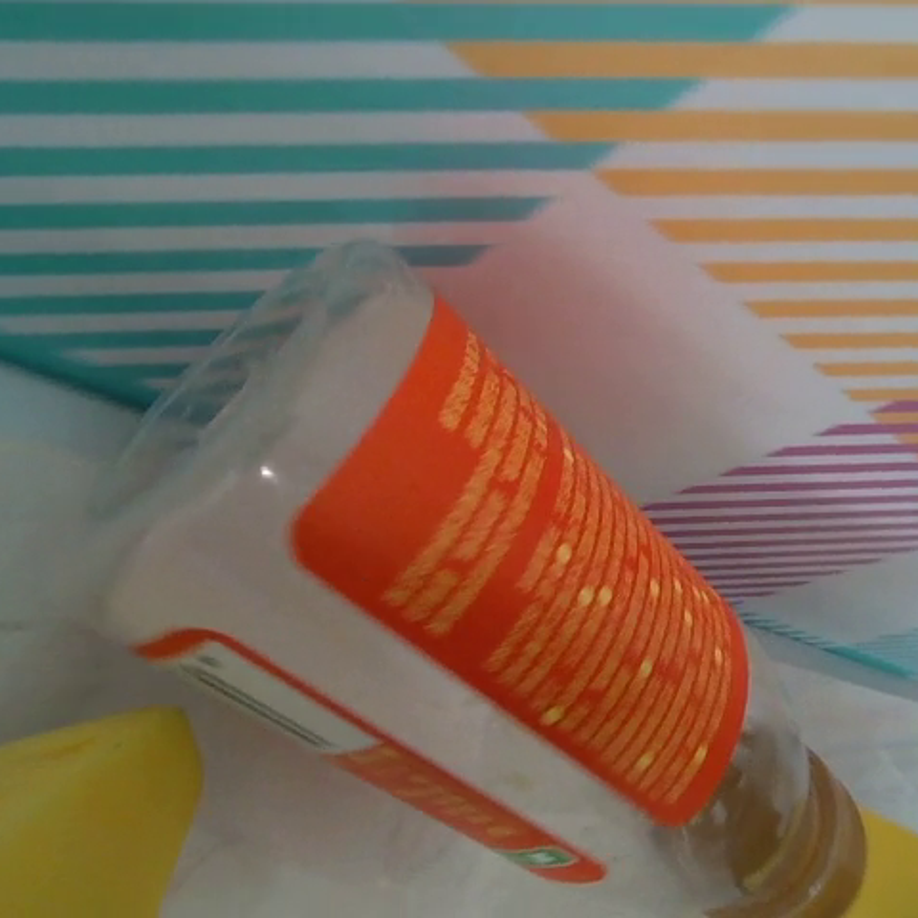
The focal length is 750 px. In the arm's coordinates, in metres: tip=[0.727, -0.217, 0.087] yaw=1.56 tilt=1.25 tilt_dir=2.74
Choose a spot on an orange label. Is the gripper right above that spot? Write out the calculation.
Orange label: at (538, 555)
Spot straight below the gripper: (557, 748)
Gap right in the picture ≈ -0.018 m
Gap up in the picture ≈ 0.016 m
Picture right, in the arm's axes = (cos(yaw), sin(yaw)) = (cos(1.56), sin(1.56)) = (0.011, 1.000)
Picture up, in the arm's axes = (-sin(yaw), cos(yaw)) = (-1.000, 0.011)
Move = gap right × picture right + gap up × picture up = -0.018 × (0.011, 1.000) + 0.016 × (-1.000, 0.011) = (-0.016, -0.018) m
New position = tip + move = (0.727, -0.217) + (-0.016, -0.018) = (0.711, -0.235) m
Distance to move = √((-0.016)² + (-0.018)²) = 0.024 m
Lined up (within 0.02 m)? 0.024 ≥ 0.02, so no
